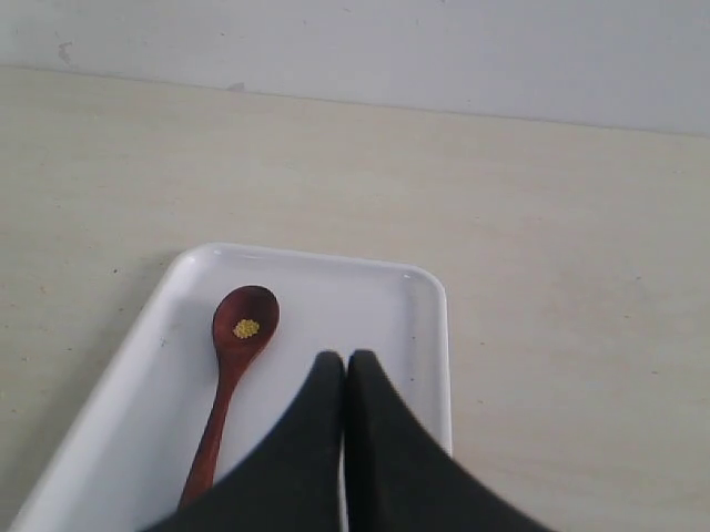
how far away is the tray near (411, 334) from the camera in this shot
369 millimetres
how far away is the spot at pixel (372, 255) from the camera in this shot
437 millimetres
how far away is the spot at pixel (352, 95) from the camera in this shot
672 millimetres
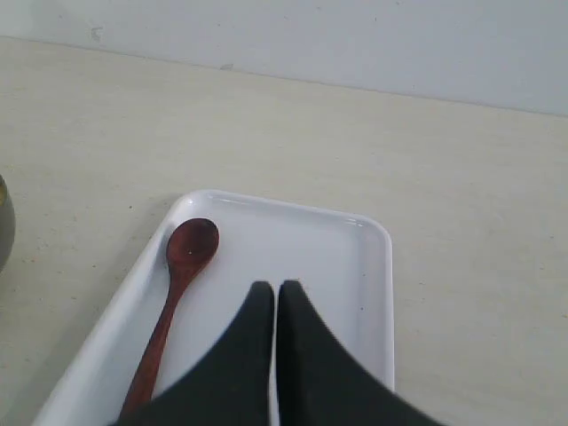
how far away is the spot at pixel (253, 153) from the camera in this shot
503 millimetres
how far away is the spoon near (173, 297) from the camera in this shot
324 millimetres
how far away is the tray near (329, 257) from the camera in this shot
377 millimetres
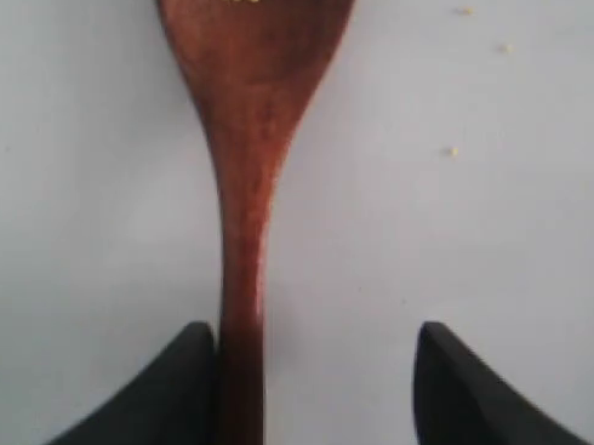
how far away is the spot at pixel (7, 317) from the camera in this shot
147 millimetres
how far away is the tray near (517, 190) from the camera in this shot
140 millimetres
how far away is the spot at pixel (308, 404) from the camera in this shot
149 millimetres
